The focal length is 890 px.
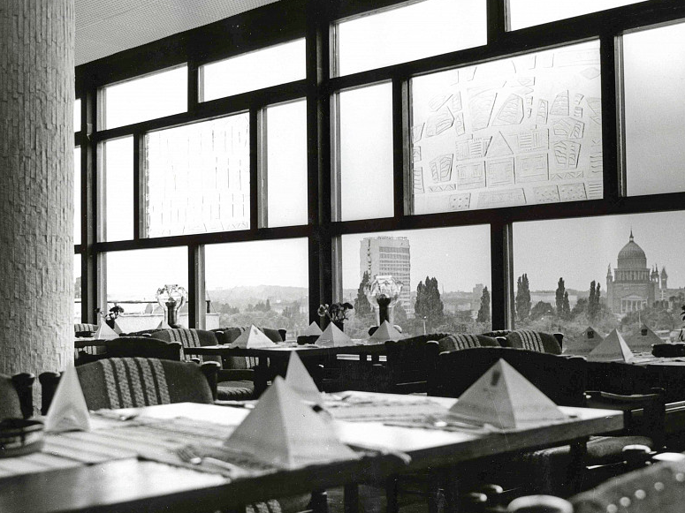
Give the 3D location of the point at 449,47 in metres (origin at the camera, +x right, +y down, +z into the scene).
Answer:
(0.79, -1.54, 6.50)

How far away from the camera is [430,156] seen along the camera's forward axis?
6.65m

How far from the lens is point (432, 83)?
6.62 meters

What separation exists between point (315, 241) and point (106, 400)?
15.7 ft

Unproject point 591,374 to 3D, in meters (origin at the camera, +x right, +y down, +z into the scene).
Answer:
(1.02, 0.48, 3.64)

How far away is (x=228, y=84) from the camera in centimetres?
817

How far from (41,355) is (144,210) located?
4.23m

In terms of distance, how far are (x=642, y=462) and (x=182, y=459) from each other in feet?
2.49

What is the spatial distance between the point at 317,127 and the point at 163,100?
229cm

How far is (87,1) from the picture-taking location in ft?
22.5

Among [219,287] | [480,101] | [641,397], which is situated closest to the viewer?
[641,397]

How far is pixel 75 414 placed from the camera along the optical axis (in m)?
1.92

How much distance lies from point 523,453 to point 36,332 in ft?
10.1

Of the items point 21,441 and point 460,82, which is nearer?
point 21,441

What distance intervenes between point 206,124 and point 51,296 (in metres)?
3.71

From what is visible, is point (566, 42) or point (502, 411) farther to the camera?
point (566, 42)

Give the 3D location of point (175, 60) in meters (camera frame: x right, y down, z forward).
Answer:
(-1.61, -1.89, 8.64)

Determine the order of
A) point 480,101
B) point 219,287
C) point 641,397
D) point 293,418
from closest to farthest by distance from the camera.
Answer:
point 293,418
point 641,397
point 480,101
point 219,287

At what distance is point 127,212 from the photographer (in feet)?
30.8

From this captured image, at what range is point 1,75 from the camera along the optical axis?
16.4 feet

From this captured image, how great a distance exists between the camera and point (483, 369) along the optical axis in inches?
119

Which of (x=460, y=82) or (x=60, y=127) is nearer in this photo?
(x=60, y=127)

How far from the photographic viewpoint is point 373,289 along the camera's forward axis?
251 inches
